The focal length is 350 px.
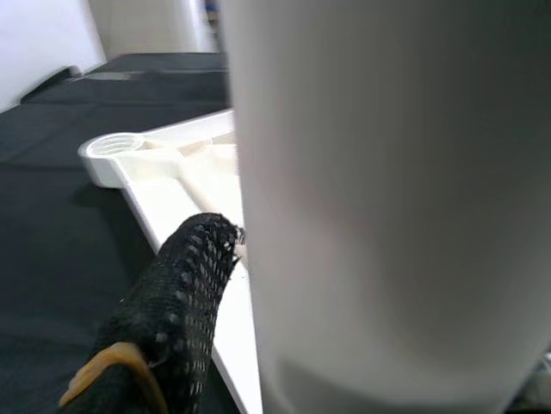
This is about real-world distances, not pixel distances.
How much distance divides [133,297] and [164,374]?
14mm

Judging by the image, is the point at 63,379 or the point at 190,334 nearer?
the point at 190,334

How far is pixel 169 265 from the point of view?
0.226 ft

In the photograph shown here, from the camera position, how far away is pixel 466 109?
0.046 meters

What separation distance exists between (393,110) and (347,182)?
0.041ft

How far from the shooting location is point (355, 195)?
2.15 inches

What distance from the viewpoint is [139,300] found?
0.061 metres

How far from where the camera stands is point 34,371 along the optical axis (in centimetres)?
17.3

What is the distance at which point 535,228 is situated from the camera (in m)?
0.055

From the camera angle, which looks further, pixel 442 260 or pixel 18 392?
pixel 18 392

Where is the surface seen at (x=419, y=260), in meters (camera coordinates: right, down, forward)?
(0.024, 0.010, 0.058)

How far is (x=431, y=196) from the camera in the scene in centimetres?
5.2

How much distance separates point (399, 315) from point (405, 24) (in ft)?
0.159

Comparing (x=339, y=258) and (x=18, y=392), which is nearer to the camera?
(x=339, y=258)

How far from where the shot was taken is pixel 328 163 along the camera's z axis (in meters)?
0.053

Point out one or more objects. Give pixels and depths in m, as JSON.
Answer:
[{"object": "leg", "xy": [386, 197], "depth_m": 0.053}]

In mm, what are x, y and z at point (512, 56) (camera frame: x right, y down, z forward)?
(29, -18, 42)
